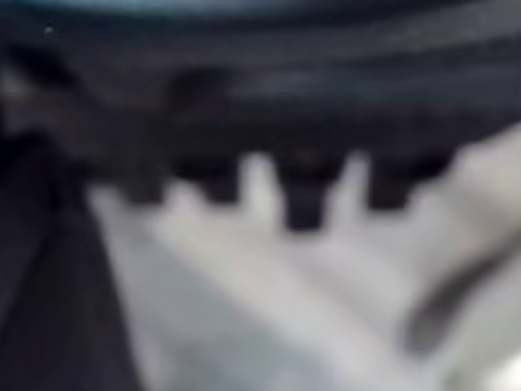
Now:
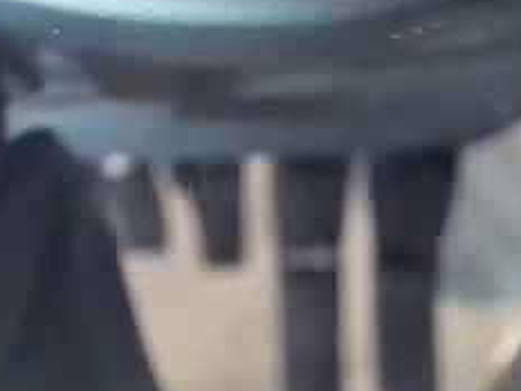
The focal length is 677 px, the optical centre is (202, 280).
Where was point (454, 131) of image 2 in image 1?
on the gripper
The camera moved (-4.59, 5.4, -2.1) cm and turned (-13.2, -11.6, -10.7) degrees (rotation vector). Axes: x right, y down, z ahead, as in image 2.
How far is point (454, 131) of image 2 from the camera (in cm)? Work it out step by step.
Same point in image 1: it moves with the camera, so can't triangulate
Depth by eye ≈ 6.9 cm
